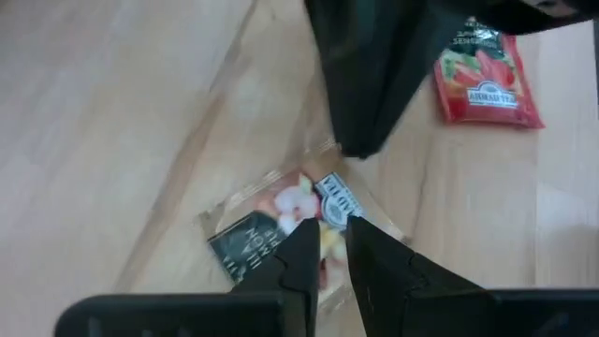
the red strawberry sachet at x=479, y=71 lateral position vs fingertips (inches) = 3.8 to the right
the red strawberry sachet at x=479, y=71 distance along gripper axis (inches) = 3.7
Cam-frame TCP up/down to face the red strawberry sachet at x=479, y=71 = up
